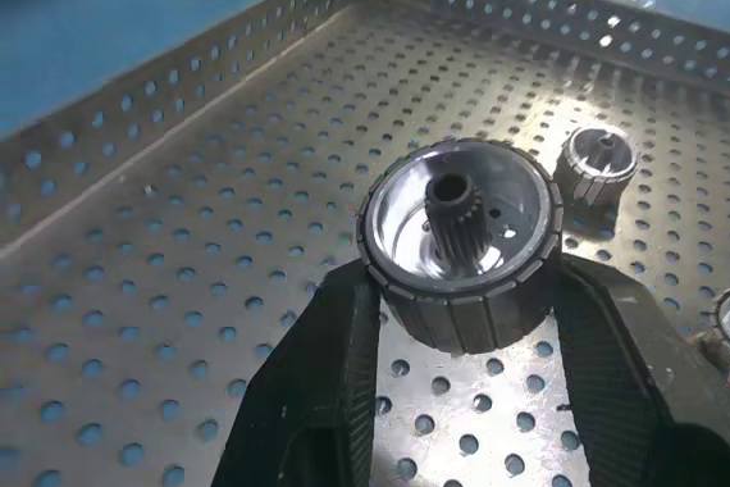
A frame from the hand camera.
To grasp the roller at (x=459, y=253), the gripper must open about 3.7 centimeters.
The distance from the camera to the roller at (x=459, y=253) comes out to 9.4 centimeters.
